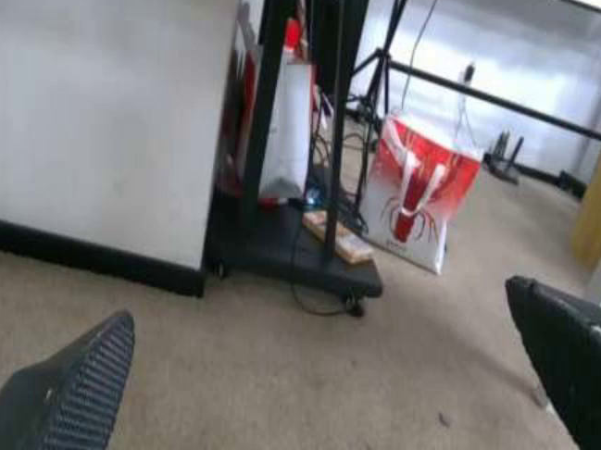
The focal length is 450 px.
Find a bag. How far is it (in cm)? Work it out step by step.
Location: (419, 180)
Endpoints: (368, 176), (455, 209)
Apparent size = √((455 − 368)² + (209 − 176)²) = 93 px
Actual size ≈ 25.7 cm
Distance from the camera = focal length × actual size ÷ apparent size = 450 × 25.7 ÷ 93 = 124.4 cm
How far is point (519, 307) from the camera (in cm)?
11.0
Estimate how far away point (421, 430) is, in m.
0.81
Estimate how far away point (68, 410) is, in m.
0.08
